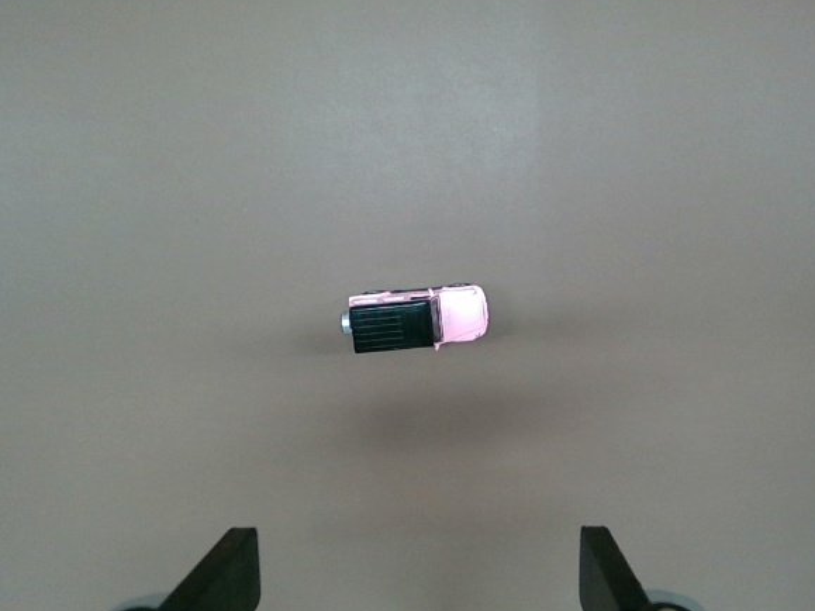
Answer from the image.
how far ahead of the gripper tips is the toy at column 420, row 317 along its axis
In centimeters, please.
Estimated 31.2cm.
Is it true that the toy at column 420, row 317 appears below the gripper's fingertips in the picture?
No.
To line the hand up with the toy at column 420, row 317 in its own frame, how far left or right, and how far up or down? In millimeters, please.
Go 20mm left and 47mm up.
